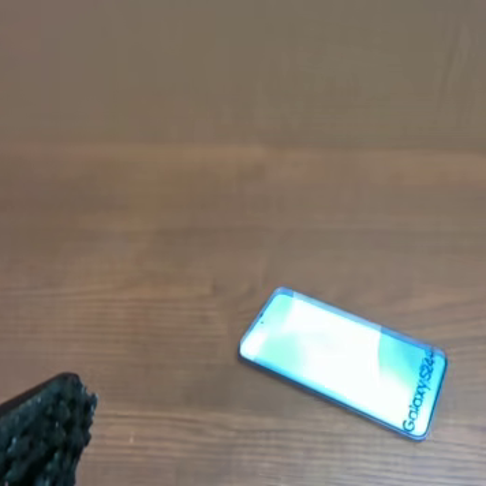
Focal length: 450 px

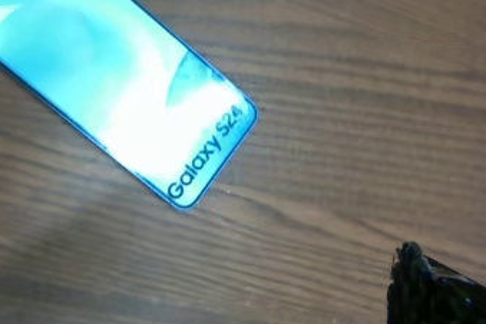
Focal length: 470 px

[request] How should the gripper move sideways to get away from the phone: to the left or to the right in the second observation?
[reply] right
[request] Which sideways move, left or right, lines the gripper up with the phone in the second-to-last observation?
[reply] right
